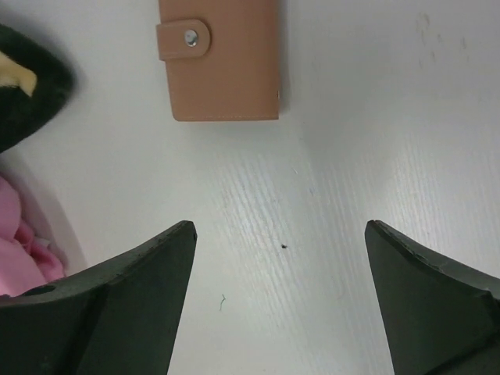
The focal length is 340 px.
What forward advance puts the fingertips level with the pink cloth near (5, 263), in cm?
3.5 centimetres
Should you shift left or right to be lined up with the card holder near (219, 39)?
left
Which way must you shift to be aligned with the pink cloth near (5, 263): left or right?
left
Give me the range from the camera to the card holder near (219, 39). [cm]
20.8 centimetres
